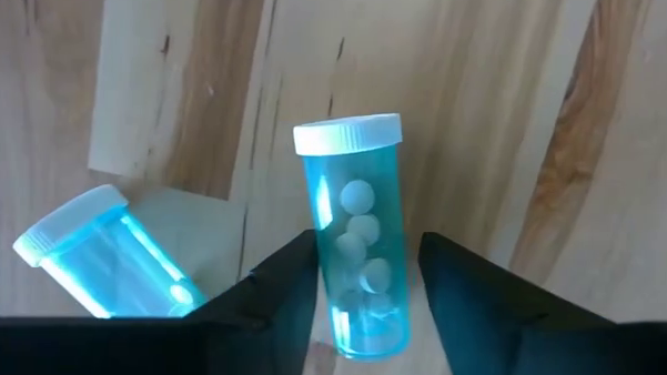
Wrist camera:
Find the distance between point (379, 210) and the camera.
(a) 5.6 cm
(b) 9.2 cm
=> (b)
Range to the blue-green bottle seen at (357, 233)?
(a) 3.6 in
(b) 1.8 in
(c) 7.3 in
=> (a)
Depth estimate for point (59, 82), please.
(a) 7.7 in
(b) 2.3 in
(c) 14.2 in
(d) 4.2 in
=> (d)
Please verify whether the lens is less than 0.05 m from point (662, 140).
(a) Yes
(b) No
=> (b)
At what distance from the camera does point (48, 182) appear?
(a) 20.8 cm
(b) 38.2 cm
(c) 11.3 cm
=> (c)
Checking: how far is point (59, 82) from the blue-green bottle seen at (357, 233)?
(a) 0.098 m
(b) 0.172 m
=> (a)
